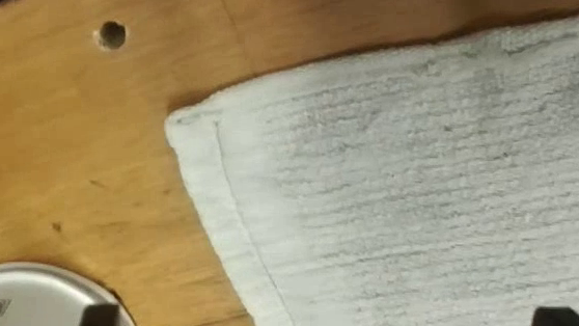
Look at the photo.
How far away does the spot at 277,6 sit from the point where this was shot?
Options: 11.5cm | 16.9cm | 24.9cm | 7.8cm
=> 24.9cm
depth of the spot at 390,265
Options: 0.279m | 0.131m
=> 0.279m
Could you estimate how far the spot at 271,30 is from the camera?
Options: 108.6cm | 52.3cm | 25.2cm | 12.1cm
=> 25.2cm
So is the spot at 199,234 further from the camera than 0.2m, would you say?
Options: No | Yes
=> Yes
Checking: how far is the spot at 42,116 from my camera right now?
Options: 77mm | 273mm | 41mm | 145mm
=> 273mm
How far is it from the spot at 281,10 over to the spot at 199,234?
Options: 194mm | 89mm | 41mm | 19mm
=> 89mm
